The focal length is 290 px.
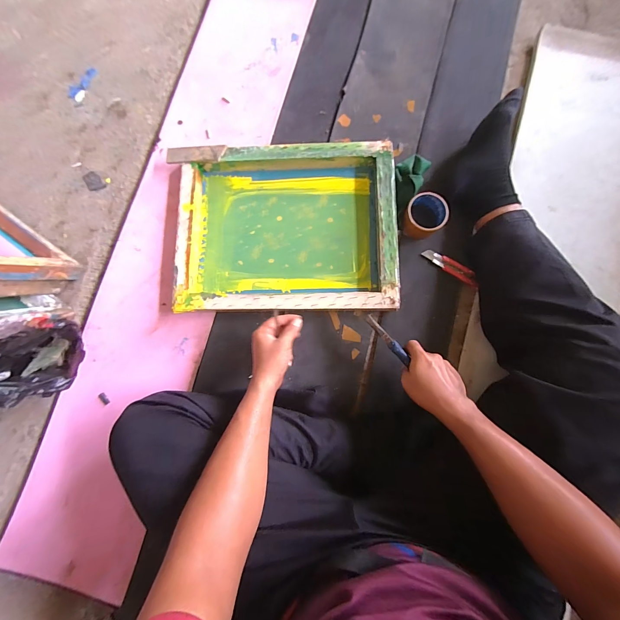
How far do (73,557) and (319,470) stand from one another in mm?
499

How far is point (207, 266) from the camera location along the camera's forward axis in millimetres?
660

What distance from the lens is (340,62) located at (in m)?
0.71

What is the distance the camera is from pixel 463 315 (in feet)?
2.02

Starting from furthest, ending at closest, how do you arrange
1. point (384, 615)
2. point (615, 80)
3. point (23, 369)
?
point (615, 80)
point (23, 369)
point (384, 615)

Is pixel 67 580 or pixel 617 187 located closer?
pixel 67 580

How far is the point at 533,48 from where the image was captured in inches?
27.31

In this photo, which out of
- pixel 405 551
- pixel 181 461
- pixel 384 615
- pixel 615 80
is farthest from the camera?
pixel 615 80

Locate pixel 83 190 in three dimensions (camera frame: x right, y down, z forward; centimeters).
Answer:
(-54.6, -28.8, 70.9)

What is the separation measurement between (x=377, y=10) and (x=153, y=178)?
0.69 meters

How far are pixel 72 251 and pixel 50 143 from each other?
0.29 meters

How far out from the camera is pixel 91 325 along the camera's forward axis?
2.074 ft

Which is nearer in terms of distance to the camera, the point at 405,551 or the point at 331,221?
the point at 405,551

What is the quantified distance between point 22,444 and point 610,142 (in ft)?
4.58

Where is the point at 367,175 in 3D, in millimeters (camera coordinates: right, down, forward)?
(129, -302, 663)

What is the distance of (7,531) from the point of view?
55.7 cm

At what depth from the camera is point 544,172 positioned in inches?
25.29

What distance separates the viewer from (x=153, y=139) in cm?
73.4

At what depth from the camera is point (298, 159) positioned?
0.66 metres

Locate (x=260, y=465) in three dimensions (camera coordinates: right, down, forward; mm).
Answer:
(-70, 221, 419)

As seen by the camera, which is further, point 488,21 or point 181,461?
point 488,21

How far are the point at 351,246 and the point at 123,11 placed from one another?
0.87 meters

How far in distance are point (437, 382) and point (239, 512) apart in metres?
0.33
